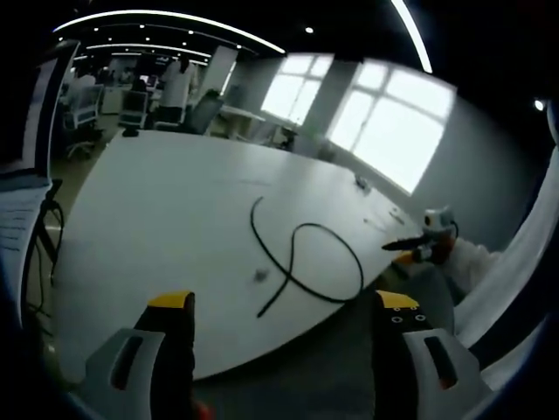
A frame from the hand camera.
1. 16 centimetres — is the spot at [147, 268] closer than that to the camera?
nope
